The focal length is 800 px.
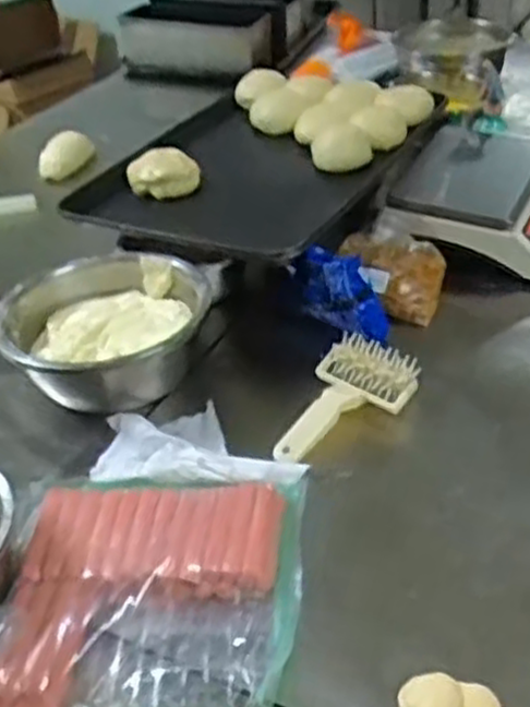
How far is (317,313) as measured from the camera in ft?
3.436

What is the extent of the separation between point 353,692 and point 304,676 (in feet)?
0.142

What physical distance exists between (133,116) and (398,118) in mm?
896

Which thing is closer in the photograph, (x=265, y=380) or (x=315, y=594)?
(x=315, y=594)

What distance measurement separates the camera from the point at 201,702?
0.654 m

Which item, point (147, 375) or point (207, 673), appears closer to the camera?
point (207, 673)

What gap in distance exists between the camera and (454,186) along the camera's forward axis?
1210 millimetres

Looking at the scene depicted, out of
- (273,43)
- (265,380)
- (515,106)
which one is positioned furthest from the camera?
(273,43)

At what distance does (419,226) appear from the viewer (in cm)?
112.7

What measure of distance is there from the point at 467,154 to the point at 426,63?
32.7 centimetres

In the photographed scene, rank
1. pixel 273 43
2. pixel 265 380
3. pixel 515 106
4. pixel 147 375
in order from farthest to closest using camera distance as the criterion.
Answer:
pixel 273 43 → pixel 515 106 → pixel 265 380 → pixel 147 375

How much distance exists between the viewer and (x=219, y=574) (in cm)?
73.1

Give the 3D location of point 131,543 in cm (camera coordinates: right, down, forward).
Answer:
(-12.2, 17.8, 75.5)

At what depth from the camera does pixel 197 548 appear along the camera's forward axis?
0.746 meters

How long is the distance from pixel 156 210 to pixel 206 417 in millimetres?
405

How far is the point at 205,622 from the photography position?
0.714 metres

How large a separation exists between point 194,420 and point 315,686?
14.08 inches

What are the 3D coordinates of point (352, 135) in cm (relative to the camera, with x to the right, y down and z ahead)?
(13.3, -32.3, 120.5)

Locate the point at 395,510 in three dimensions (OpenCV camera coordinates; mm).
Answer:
(134, 161, 808)

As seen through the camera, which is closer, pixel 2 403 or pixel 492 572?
pixel 492 572

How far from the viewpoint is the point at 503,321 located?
1058mm

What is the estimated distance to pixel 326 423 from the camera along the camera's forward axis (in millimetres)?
878

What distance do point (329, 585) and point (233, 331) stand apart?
0.482 m
